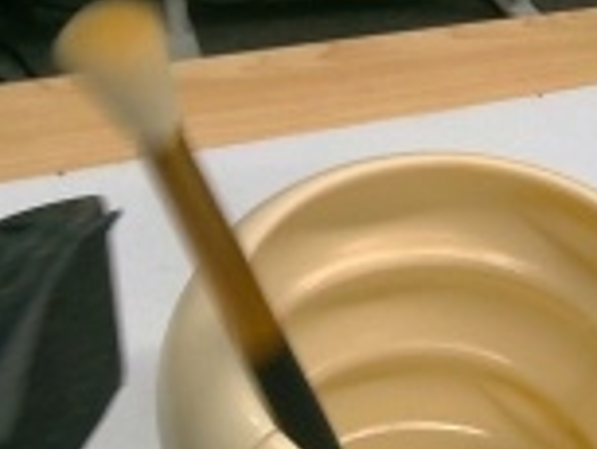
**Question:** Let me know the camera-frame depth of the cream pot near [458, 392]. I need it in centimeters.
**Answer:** It's about 21.4 centimeters away.

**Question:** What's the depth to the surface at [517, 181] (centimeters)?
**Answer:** It's 17.4 centimeters away.

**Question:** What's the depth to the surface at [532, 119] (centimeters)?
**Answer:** Looks like 35.2 centimeters.

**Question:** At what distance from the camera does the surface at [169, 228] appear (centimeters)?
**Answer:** 30.2 centimeters, roughly.

